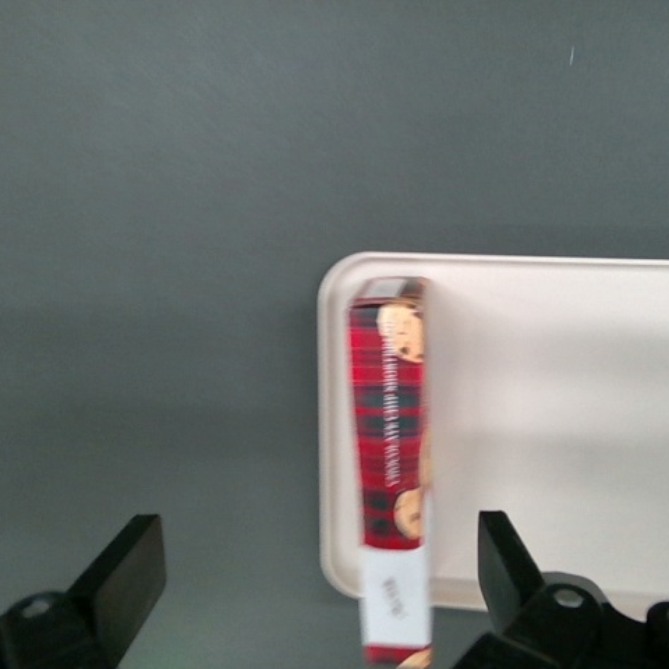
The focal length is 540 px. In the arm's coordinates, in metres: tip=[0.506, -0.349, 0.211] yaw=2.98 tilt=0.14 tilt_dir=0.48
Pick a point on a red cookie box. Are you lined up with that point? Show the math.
Red cookie box: pixel (390, 466)
Spot straight below the gripper: (353, 398)
Gap right in the image ≈ 0.018 m
Gap up in the image ≈ -0.035 m
Image right, in the arm's axes = (cos(yaw), sin(yaw)) = (cos(2.98), sin(2.98)) = (-0.987, 0.161)
Image up, in the arm's axes = (-sin(yaw), cos(yaw)) = (-0.161, -0.987)
Move = gap right × image right + gap up × image up = 0.018 × (-0.987, 0.161) + (-0.035) × (-0.161, -0.987) = (-0.012, 0.037) m
Goal = tip + move = (0.506, -0.349) + (-0.012, 0.037) = (0.494, -0.312) m
Distance to move = √((-0.012)² + 0.037²) = 0.039 m
Lined up (within 0.02 m)? 0.039 ≥ 0.02, so no
